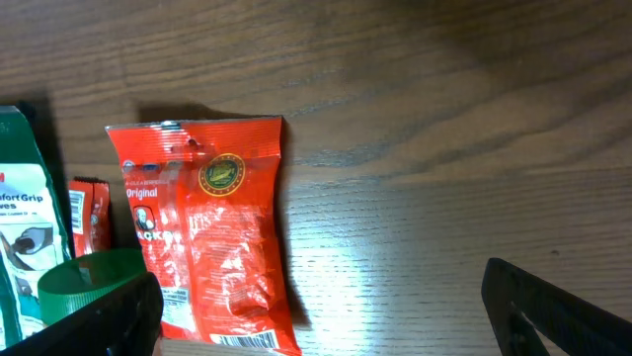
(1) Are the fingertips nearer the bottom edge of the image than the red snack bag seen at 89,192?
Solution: yes
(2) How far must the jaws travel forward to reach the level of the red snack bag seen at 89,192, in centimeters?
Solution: 14.1 centimeters
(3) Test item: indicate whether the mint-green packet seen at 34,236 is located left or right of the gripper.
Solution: left
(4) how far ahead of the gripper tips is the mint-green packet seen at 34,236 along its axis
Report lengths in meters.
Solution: 0.134 meters
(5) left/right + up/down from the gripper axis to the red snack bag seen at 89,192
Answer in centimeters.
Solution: left: 17.1 centimeters, down: 4.0 centimeters
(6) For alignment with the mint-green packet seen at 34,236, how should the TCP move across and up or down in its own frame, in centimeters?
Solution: left: 22.0 centimeters, down: 7.5 centimeters
